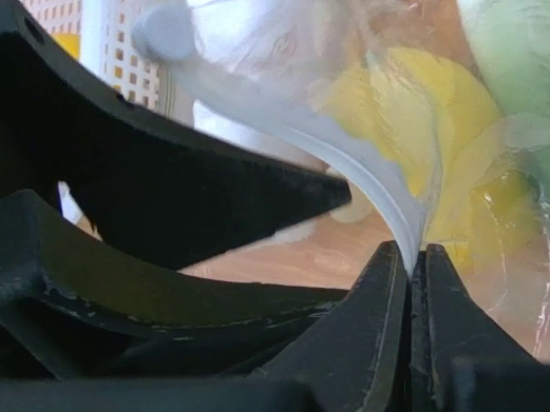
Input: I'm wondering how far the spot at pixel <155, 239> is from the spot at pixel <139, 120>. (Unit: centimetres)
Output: Just about 4.3 centimetres.
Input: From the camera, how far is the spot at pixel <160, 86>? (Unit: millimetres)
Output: Looks like 423 millimetres.
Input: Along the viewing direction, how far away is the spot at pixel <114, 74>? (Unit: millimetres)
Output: Around 390 millimetres.
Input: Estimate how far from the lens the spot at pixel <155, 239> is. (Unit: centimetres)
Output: The spot at pixel <155, 239> sits about 22.6 centimetres away.
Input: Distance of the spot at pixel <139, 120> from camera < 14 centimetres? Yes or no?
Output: no
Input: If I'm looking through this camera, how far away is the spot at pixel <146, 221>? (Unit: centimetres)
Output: Somewhere near 22.0 centimetres.
